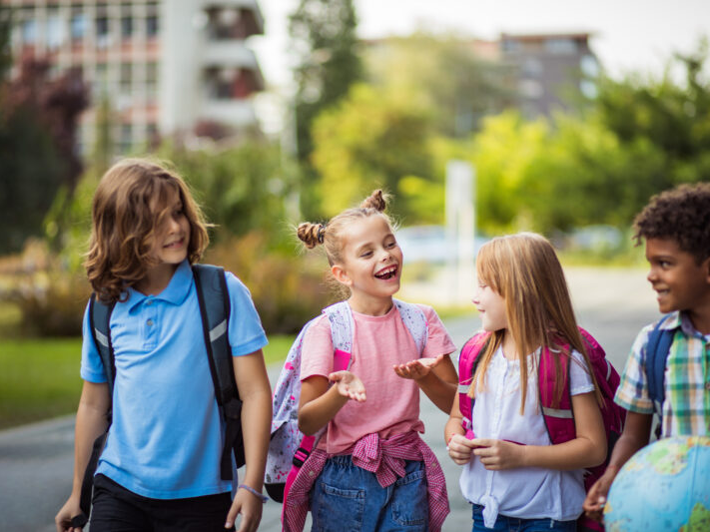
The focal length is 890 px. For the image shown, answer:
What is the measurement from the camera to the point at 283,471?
10.5 feet

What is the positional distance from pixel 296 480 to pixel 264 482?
11 centimetres

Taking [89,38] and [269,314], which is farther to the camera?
[89,38]

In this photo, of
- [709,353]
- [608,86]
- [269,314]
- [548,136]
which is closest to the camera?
[709,353]

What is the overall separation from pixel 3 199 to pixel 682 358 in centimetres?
1292

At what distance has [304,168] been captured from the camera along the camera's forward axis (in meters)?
51.2

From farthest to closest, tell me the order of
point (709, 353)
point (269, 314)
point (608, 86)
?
point (608, 86) → point (269, 314) → point (709, 353)

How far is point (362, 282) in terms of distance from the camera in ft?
10.4

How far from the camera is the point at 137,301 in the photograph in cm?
297

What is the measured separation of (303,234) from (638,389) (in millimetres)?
1376

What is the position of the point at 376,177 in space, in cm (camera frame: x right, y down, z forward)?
(120, -487, 4885)

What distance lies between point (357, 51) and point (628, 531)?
5897 centimetres

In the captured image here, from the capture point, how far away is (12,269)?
23.0m

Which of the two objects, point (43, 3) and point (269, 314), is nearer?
point (269, 314)

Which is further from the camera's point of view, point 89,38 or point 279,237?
point 89,38

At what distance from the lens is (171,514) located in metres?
2.84

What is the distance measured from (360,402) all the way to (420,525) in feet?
1.51

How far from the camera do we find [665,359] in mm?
2598

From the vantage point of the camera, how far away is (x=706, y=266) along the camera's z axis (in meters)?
2.59

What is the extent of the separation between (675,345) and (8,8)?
11.6 meters

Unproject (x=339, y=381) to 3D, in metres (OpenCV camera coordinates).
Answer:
(-0.05, 0.37, 2.83)

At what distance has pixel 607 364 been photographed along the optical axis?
2.95 m

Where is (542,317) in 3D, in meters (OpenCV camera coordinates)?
(0.60, 0.17, 2.87)
